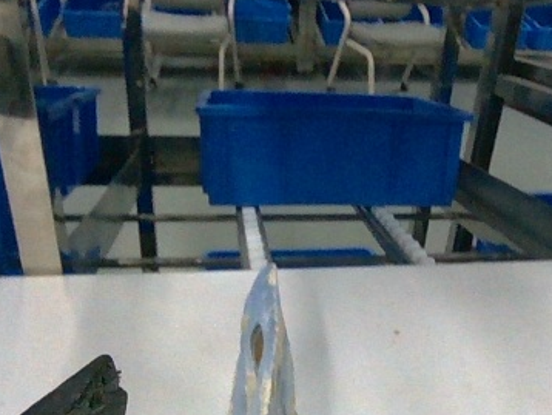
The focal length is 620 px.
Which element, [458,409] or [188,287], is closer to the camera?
[458,409]

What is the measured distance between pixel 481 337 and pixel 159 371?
290 millimetres

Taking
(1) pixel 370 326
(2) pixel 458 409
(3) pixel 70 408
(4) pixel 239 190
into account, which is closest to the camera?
(3) pixel 70 408

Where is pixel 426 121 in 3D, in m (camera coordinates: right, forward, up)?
(0.260, 1.052, 0.148)

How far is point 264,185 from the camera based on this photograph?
1067 mm

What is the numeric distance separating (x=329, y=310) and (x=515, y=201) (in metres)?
0.55

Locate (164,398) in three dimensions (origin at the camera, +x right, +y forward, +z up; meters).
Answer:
(-0.087, 0.486, -0.150)

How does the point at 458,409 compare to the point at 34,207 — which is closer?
the point at 458,409

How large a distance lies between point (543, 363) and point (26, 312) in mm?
469

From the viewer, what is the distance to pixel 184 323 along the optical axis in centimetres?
56.9

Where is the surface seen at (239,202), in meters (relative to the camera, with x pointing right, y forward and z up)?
(-0.059, 1.071, 0.007)

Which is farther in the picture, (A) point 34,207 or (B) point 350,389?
(A) point 34,207

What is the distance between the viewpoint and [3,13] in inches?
20.52

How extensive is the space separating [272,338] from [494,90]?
3.574 feet

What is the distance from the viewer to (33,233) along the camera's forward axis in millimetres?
609

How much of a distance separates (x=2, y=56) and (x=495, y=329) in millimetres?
498

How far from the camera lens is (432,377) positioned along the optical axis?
0.51 metres

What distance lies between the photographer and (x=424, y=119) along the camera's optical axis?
3.444 feet

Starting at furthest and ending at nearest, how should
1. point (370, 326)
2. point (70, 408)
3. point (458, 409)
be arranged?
point (370, 326), point (458, 409), point (70, 408)

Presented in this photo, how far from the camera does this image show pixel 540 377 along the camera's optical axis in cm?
50.8

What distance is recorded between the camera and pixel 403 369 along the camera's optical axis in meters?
0.52

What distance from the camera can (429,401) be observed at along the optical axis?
48.1cm

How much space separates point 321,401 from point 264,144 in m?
0.62
